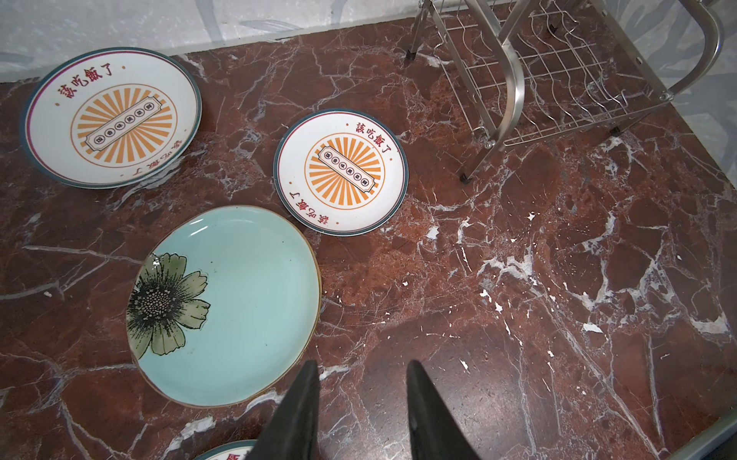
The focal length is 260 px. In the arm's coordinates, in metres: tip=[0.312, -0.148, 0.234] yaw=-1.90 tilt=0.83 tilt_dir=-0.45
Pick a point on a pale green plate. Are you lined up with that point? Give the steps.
Pale green plate: pixel (231, 307)
Going straight down, the gripper lands at: (343, 343)
Error right in the image ≈ -0.128 m
Error up in the image ≈ 0.038 m
Image right, in the arm's axes = (cos(yaw), sin(yaw)) = (cos(-1.90), sin(-1.90)) = (-0.323, -0.946)
Image up, in the arm's axes = (-sin(yaw), cos(yaw)) = (0.946, -0.323)
Move = error right × image right + error up × image up = -0.128 × (-0.323, -0.946) + 0.038 × (0.946, -0.323) = (0.077, 0.109) m
Target = tip + move = (0.312, -0.148) + (0.077, 0.109) = (0.389, -0.039) m
Distance to move = √(0.077² + 0.109²) = 0.133 m
Lined up (within 0.02 m)? 0.133 ≥ 0.02, so no
